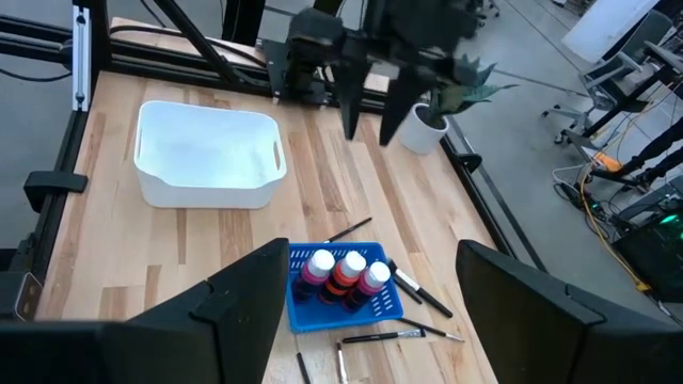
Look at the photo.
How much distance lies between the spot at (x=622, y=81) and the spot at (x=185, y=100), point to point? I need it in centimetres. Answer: Just about 406.2 centimetres.
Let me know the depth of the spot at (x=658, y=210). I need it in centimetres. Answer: It's 261.7 centimetres away.
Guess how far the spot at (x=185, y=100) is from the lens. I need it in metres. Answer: Roughly 0.634 metres.
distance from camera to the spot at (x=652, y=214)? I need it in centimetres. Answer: The camera is 265.7 centimetres from the spot at (x=652, y=214).
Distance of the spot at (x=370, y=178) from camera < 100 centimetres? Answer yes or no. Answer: Yes
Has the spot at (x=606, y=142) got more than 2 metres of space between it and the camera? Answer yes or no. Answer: Yes
